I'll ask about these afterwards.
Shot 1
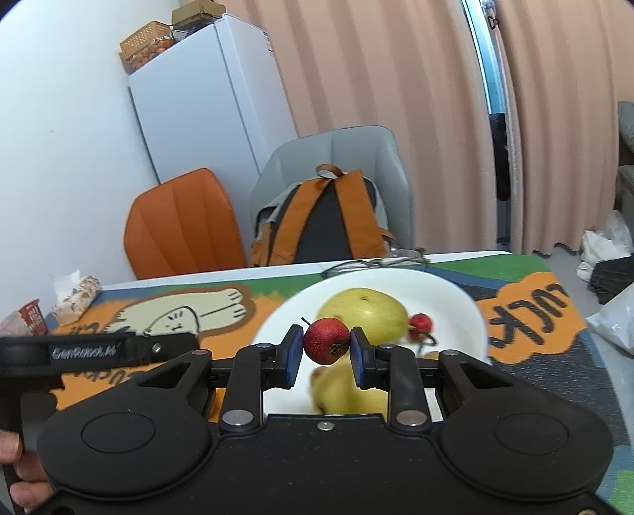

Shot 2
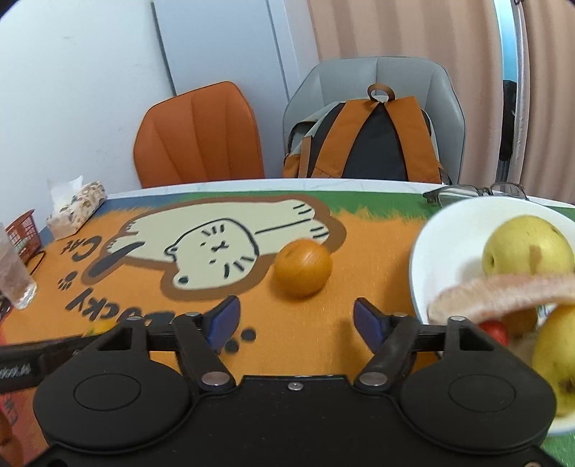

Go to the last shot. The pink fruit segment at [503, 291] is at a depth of 10.5 cm.
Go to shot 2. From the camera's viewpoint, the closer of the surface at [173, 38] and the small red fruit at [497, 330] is the small red fruit at [497, 330].
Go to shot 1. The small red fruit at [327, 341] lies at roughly 12.9 cm from the camera.
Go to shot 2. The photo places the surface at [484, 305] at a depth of 10.5 cm.
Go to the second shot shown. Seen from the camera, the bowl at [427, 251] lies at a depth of 16.5 cm.
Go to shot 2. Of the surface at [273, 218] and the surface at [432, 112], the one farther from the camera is the surface at [432, 112].
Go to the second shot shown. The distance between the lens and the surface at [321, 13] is 95.0 cm.
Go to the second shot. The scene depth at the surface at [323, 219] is 28.1 cm.
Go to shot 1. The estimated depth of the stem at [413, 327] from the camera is 25.0 cm.
